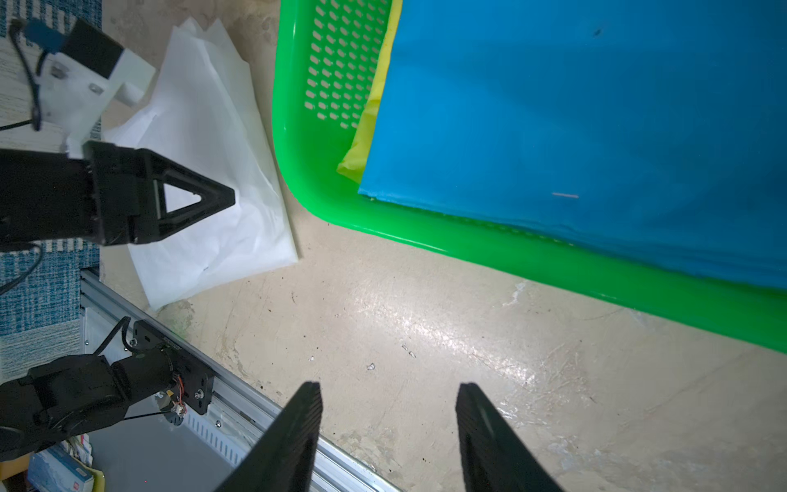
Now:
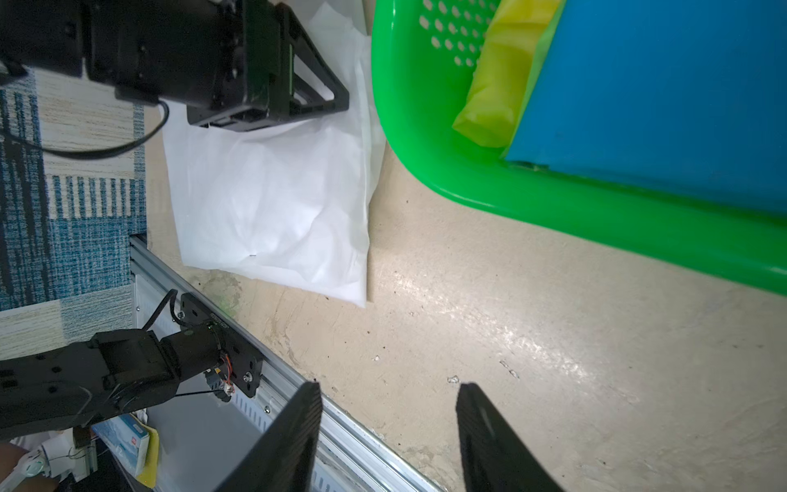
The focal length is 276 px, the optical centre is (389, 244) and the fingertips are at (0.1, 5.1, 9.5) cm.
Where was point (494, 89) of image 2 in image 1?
[361, 146]
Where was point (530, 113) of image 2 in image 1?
[367, 165]
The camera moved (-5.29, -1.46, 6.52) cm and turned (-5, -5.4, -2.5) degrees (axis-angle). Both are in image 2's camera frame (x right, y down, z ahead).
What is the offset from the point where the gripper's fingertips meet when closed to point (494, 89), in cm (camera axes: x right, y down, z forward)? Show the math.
Match in image 1: (361, 146)
Lens distortion: small
With the camera's turn undone = (361, 146) rotated by (5, 5.4, 2.5) degrees = (392, 118)
Shift in x = 392 - 494 = -102 px
Pixels from centre = 392 - 389 = 3 px
Depth = (focal length × move right - pixels from centre × move ahead) / shift = (276 × (-5.29) - 3 × 6.52) / (-102) = (-1460.04 - 19.56) / (-102) = -1479.6 / (-102) = 14.5 cm
Right of the camera ≈ 5.5 cm
Down from the camera ≈ -7.6 cm
Offset = (right, down, depth) - fingertips = (5.5, -7.6, 14.5) - (0.1, 5.1, 9.5) = (5.4, -12.7, 5.0) cm
Between the fingers? no
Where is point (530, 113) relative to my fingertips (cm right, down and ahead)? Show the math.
Match in image 1: (367, 165)
Lens distortion: small
With the camera's turn undone = (367, 165) rotated by (5, 5.4, 2.5) degrees = (397, 138)
Shift in x = 397 - 530 = -133 px
Pixels from centre = 397 - 389 = 8 px
Depth = (focal length × move right - pixels from centre × move ahead) / shift = (276 × (-5.29) - 8 × 6.52) / (-133) = (-1460.04 - 52.16) / (-133) = -1512.2 / (-133) = 11.4 cm
Right of the camera ≈ 5.8 cm
Down from the camera ≈ -5.0 cm
Offset = (right, down, depth) - fingertips = (5.8, -5.0, 11.4) - (0.1, 5.1, 9.5) = (5.7, -10.1, 1.9) cm
Between the fingers? no
